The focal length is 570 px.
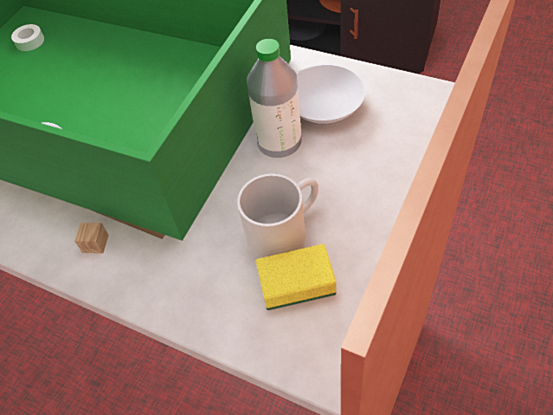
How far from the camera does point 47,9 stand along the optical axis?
1154 mm

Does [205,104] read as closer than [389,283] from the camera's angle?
No

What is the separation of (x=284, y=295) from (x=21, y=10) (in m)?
0.867

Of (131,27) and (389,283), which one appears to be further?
(131,27)

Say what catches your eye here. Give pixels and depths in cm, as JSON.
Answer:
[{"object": "sponge", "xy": [296, 276], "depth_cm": 71.1}, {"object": "bottle", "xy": [274, 102], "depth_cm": 78.2}, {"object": "bowl", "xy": [329, 93], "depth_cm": 94.1}]

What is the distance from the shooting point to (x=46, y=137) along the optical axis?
72.1cm

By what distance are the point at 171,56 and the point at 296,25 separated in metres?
1.549

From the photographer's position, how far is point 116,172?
71.9cm

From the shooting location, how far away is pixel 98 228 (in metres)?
0.787

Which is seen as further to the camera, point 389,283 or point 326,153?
point 326,153

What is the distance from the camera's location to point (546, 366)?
1547mm

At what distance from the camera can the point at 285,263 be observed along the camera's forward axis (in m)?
0.724

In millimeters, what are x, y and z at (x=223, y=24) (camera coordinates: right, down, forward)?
(-91, -314, 992)

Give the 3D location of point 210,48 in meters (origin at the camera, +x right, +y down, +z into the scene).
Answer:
(-0.119, -0.285, 1.037)

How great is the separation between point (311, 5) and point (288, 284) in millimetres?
1824

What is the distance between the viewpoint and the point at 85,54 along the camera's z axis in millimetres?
1062

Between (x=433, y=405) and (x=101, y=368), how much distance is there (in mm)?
937

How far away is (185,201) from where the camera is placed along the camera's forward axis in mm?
776
